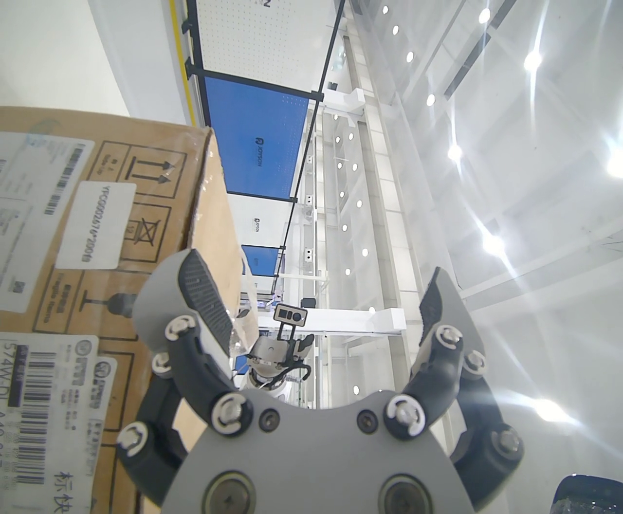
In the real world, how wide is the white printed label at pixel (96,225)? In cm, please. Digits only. 3.0
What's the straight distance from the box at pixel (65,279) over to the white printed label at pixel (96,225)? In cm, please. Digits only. 2.9
